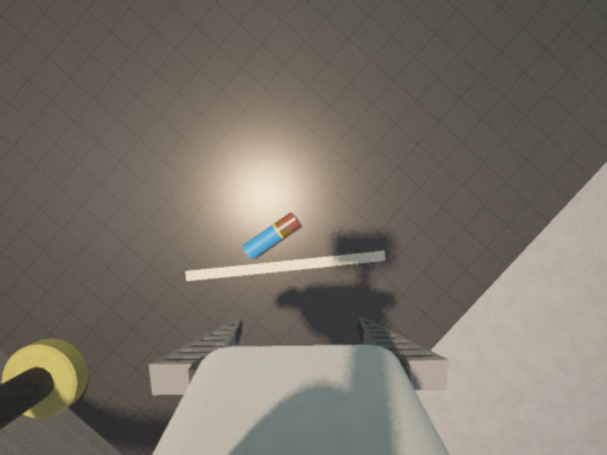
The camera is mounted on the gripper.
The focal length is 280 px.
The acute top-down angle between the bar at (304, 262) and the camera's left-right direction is 6°.
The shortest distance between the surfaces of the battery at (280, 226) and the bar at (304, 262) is 0.8 centimeters.
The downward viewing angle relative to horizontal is 88°.
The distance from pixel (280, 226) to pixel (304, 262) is 5.4 centimeters.
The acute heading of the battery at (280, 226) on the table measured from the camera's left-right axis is 35°.
